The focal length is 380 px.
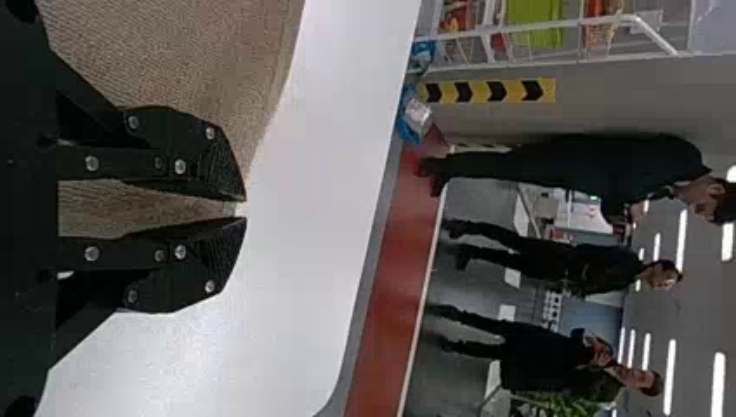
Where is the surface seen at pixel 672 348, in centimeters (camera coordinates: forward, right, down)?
(663.4, 531.0, 251.1)

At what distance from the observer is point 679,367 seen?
6.197 m

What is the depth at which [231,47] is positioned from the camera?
8.65 inches

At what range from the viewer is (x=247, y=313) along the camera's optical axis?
26.1 centimetres

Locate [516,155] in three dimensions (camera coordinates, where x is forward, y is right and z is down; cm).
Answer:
(241.9, 91.7, -33.1)

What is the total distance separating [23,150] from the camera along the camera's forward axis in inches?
3.81

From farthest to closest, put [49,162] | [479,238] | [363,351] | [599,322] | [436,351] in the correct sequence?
[599,322] > [479,238] > [436,351] > [363,351] > [49,162]

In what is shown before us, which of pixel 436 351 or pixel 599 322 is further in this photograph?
pixel 599 322

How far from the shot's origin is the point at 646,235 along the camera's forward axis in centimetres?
942.4

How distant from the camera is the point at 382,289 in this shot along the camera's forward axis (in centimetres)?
230.0

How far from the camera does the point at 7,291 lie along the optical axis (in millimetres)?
95

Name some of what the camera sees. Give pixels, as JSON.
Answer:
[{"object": "towel", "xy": [174, 59]}]

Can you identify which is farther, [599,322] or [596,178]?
[599,322]

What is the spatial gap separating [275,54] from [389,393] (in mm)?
2687

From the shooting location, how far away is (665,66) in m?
1.666

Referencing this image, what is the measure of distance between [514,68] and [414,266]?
4.697ft

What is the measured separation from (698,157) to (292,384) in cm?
252.1

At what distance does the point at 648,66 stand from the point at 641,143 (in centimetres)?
57.4
